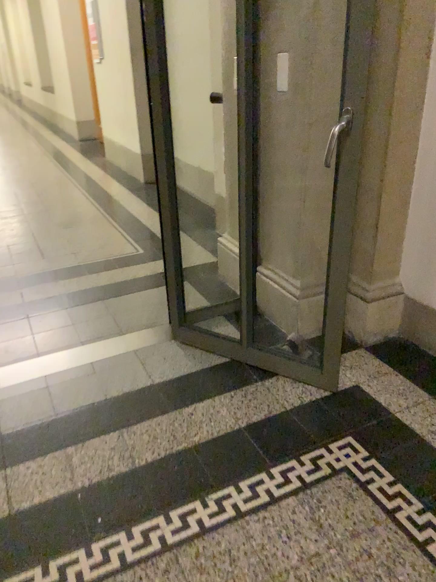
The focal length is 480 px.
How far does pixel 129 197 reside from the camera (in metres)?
4.98

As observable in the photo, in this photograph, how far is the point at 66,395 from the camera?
1.98 metres

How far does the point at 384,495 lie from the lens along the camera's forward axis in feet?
4.87

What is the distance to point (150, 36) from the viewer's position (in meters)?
1.77

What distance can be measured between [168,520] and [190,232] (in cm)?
258

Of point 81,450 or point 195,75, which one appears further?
point 195,75

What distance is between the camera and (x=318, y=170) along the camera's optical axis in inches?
80.1

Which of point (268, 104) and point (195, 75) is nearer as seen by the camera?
point (268, 104)

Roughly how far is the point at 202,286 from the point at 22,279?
3.83 feet

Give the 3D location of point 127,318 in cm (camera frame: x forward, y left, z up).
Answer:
(256, 48, -18)

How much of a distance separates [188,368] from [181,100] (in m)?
3.05

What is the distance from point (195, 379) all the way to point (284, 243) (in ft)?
2.41

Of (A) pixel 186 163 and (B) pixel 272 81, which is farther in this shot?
(A) pixel 186 163

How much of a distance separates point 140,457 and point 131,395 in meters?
0.34

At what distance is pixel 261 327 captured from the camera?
81.4 inches

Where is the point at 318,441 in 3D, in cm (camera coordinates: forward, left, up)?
(171, -36, -55)

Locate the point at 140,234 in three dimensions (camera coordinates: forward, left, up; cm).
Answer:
(386, 61, 40)

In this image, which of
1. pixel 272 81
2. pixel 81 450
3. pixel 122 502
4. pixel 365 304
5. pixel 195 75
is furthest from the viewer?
pixel 195 75

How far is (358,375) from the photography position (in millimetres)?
2055

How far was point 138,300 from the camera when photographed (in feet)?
9.00

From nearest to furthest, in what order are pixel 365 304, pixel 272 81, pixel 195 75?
pixel 272 81 < pixel 365 304 < pixel 195 75

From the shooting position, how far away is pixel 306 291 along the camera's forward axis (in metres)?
2.27

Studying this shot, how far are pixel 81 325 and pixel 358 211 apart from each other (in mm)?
1479
